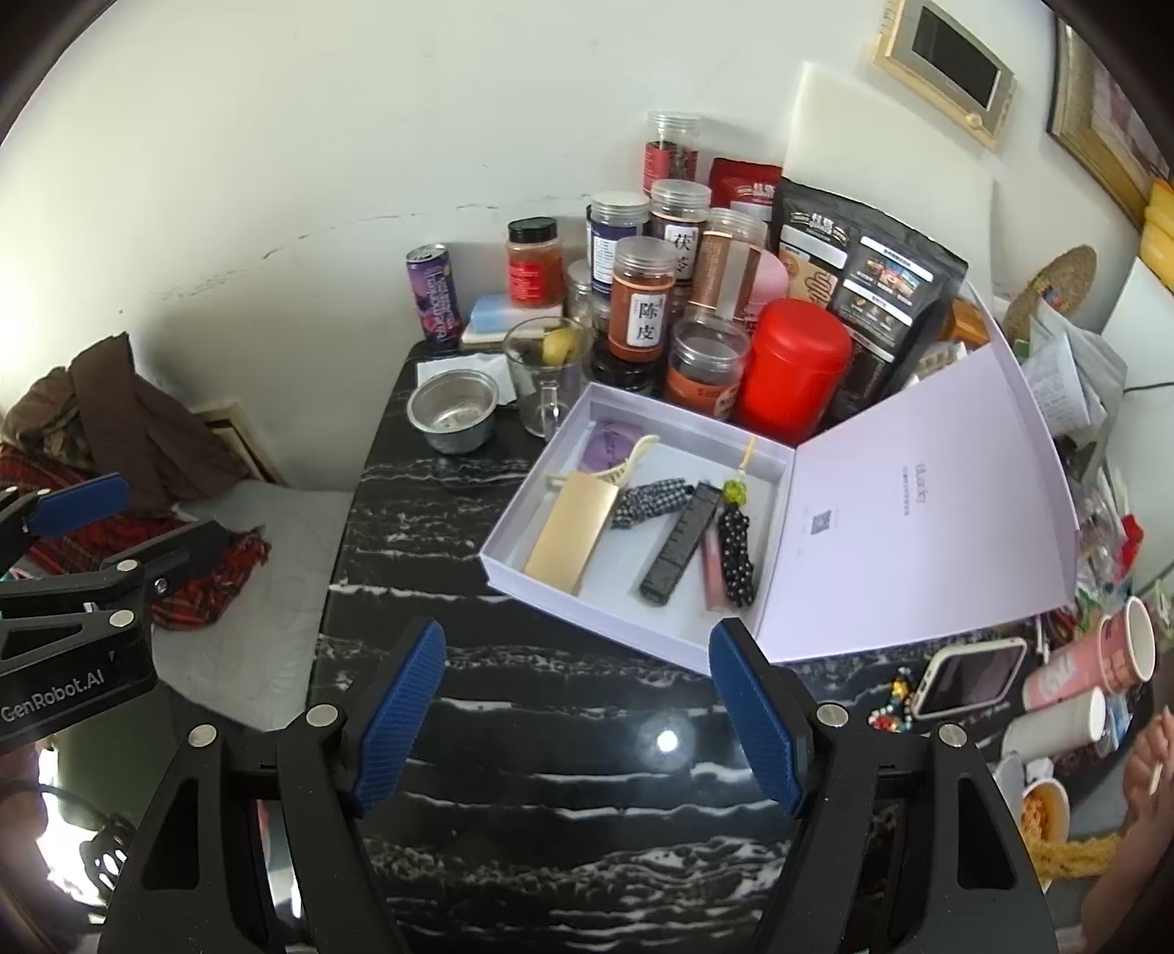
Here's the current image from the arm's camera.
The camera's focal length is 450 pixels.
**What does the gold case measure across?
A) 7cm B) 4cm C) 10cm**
B

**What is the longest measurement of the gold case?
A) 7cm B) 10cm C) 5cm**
B

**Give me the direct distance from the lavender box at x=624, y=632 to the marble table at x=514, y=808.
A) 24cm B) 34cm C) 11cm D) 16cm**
D

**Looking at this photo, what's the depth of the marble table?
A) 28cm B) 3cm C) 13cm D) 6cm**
A

